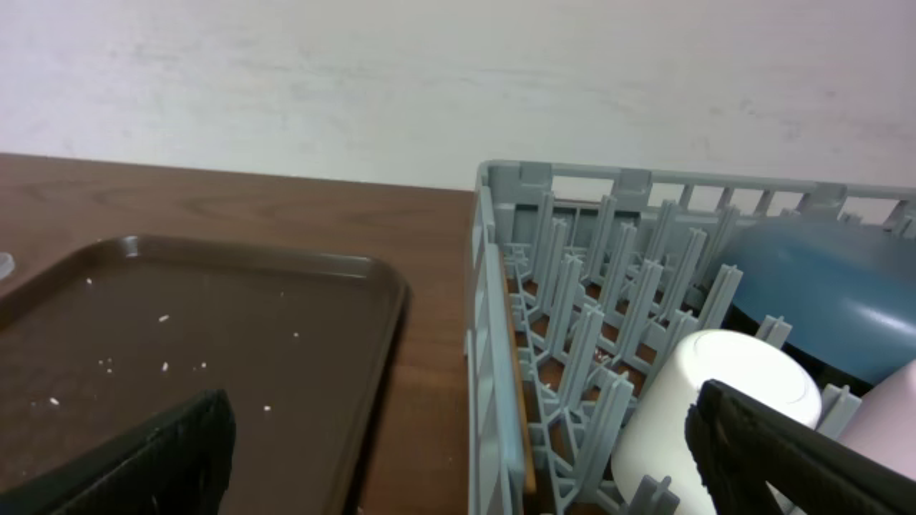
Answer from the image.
(1) Give the along-axis distance from the fingertip plane to the brown tray at (281, 315). Report lengths in centimetres.
Solution: 24.6 cm
(2) Would the gripper have to move left or right to meet the brown tray at (281, 315)?
Solution: Left
